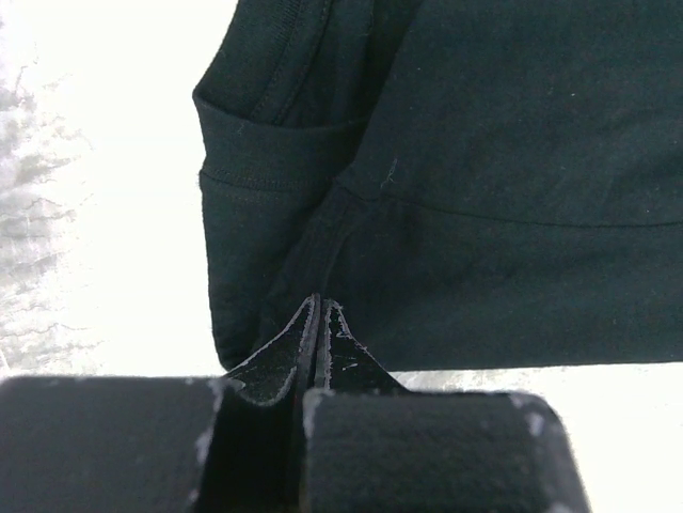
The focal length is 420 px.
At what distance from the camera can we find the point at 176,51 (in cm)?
13.4

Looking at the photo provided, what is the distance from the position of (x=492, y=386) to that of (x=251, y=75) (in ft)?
0.548

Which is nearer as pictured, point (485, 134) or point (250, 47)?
point (250, 47)

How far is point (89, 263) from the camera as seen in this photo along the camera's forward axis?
151mm

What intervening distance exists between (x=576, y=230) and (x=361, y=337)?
97 millimetres

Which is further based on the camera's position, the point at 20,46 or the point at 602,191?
the point at 602,191

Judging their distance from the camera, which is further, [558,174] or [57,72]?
[558,174]

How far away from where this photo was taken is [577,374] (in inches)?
7.89

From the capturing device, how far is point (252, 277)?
155 mm

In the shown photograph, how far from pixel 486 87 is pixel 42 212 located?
16.1 centimetres

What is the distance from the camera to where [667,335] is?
189mm

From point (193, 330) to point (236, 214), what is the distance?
2.09 inches

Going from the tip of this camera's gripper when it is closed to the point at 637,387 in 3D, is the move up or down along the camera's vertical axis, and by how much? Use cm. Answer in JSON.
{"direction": "down", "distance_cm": 4.7}

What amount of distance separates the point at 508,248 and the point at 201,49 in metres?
0.133

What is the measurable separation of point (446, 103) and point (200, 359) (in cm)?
13.7

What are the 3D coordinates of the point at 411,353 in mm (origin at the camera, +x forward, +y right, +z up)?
(176, 30, -40)

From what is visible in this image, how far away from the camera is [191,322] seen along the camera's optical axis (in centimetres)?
16.4

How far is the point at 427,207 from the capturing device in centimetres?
15.9

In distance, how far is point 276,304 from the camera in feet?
0.527

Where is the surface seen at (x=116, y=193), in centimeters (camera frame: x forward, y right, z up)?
(14.5, -7.8, 2.3)

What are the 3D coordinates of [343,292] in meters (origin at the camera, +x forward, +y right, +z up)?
(0.164, 0.001, -0.013)

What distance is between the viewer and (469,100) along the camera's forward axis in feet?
0.484

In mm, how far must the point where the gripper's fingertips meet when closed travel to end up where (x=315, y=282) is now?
14

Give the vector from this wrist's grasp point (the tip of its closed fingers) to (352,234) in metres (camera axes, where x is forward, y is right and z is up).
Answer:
(0.009, 0.011, 0.027)

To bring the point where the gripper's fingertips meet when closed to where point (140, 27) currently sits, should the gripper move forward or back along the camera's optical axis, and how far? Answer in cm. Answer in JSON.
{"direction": "back", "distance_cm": 1.9}
